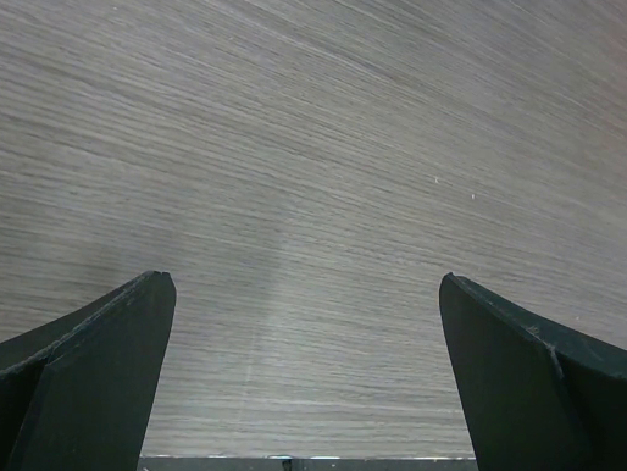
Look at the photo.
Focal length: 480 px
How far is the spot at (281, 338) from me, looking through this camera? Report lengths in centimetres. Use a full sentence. The depth of the spot at (281, 338) is 25.0 cm.
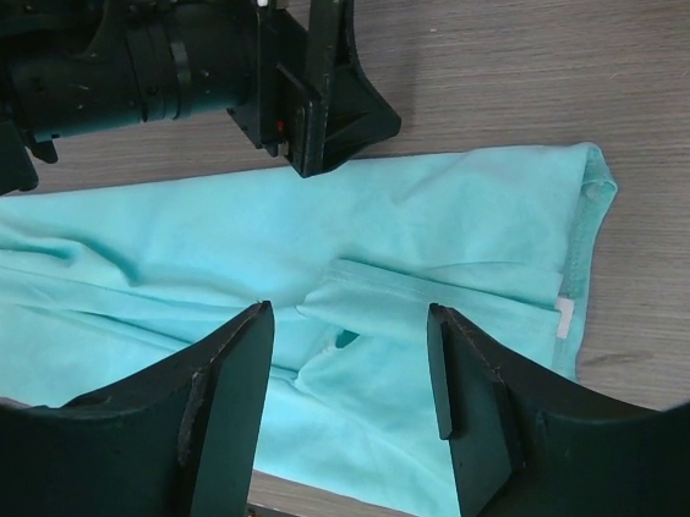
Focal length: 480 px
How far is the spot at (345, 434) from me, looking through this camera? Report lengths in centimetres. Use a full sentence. The depth of the spot at (345, 434) is 35.0 cm.
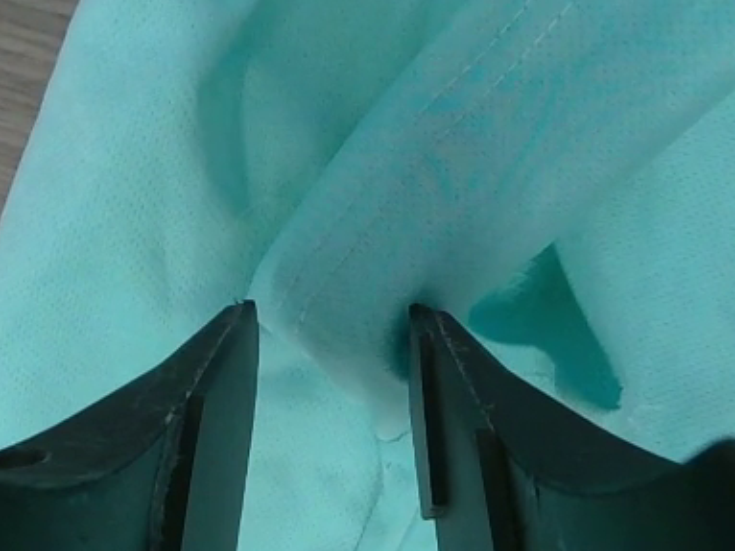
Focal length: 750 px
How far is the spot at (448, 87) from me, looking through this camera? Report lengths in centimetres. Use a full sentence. The depth of the spot at (448, 87) is 13.8 cm.
